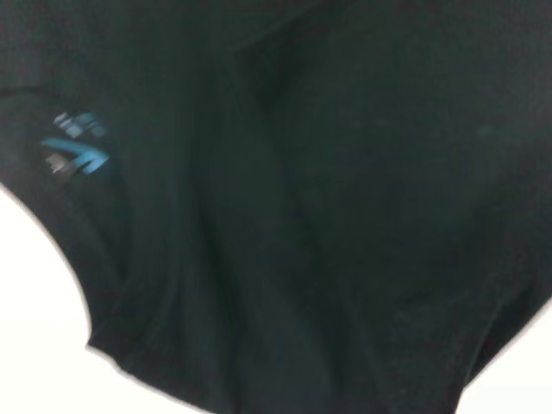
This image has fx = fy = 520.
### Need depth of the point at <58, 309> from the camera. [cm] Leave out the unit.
26.3

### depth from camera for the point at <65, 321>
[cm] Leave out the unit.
26.1

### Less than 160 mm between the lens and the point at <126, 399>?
No

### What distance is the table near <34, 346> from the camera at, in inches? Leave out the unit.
10.5

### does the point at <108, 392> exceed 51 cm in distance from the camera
No

